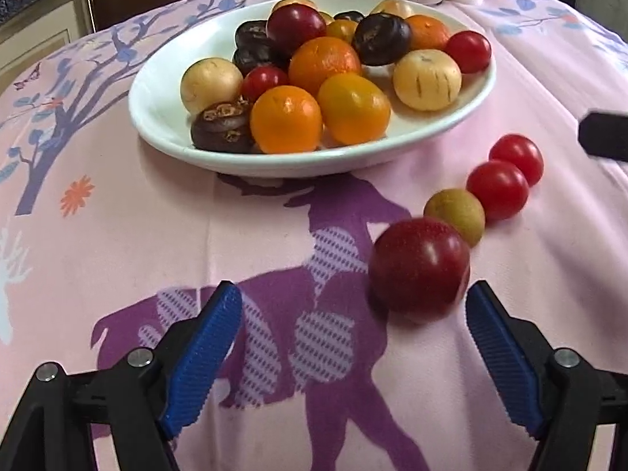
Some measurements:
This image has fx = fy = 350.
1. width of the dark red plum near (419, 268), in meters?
about 0.037 meters
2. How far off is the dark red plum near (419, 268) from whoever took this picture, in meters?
about 0.117 meters
